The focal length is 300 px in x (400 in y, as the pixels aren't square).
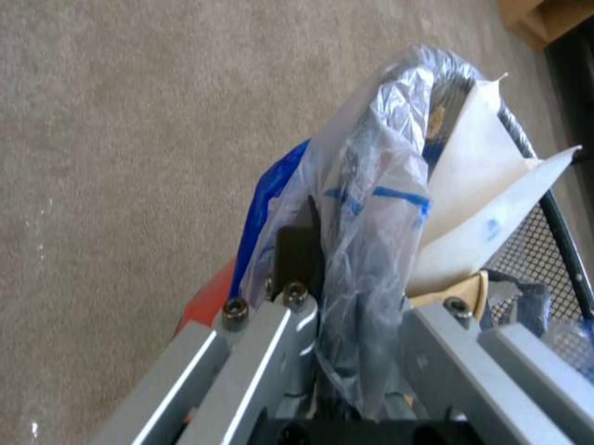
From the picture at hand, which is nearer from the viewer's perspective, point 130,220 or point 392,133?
point 392,133

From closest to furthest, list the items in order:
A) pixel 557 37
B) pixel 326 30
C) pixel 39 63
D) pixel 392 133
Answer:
1. pixel 392 133
2. pixel 39 63
3. pixel 326 30
4. pixel 557 37

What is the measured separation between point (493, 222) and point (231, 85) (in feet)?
1.581

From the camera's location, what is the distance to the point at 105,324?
1.209ft

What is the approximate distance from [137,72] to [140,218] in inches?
6.63

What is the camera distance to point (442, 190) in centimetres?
13.8

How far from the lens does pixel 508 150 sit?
13.9cm

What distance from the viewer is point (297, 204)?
0.416 feet

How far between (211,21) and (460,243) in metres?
0.535

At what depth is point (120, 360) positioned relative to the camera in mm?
371

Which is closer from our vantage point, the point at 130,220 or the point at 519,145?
the point at 519,145

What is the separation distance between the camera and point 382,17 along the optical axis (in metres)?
0.850

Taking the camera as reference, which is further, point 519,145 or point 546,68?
point 546,68

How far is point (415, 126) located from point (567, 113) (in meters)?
2.123

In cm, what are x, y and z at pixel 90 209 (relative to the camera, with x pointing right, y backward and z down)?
(-26.5, -38.2, -1.2)

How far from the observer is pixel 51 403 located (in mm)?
329

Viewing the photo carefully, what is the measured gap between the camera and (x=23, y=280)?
1.101ft

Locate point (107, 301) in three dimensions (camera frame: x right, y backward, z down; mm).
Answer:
(-238, -374, 74)

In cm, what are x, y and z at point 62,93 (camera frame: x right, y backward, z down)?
(-30.7, -38.8, -12.6)

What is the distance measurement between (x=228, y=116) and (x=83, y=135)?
211mm

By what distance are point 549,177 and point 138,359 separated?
42.5 centimetres

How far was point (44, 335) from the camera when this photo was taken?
0.336 m

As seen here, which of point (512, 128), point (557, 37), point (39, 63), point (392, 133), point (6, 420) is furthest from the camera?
point (557, 37)
